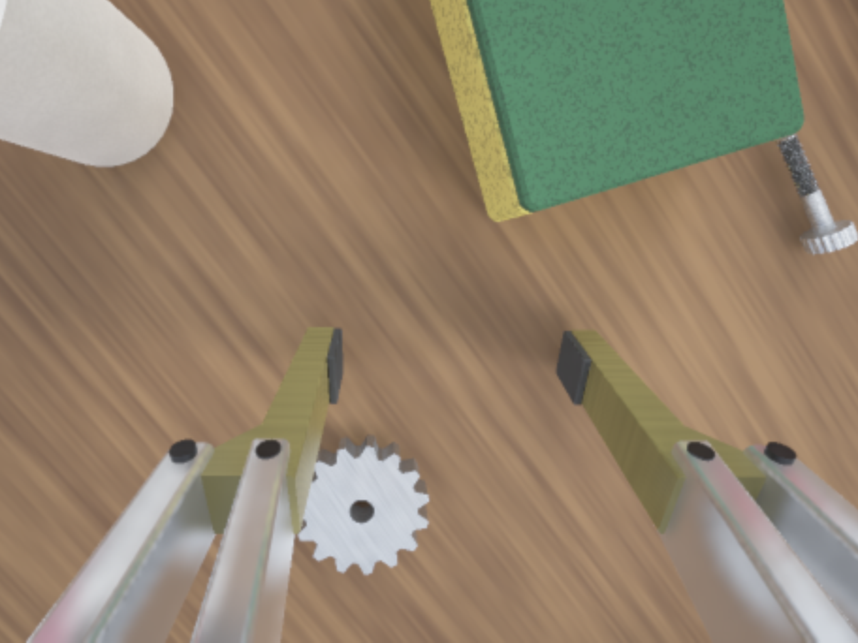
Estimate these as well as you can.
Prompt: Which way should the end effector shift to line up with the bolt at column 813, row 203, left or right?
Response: right

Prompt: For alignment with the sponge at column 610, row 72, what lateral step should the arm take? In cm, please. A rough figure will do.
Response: right 3 cm

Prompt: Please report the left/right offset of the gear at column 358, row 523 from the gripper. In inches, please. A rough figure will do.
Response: left 1 in

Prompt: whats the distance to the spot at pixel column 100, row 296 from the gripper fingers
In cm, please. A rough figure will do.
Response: approx. 10 cm

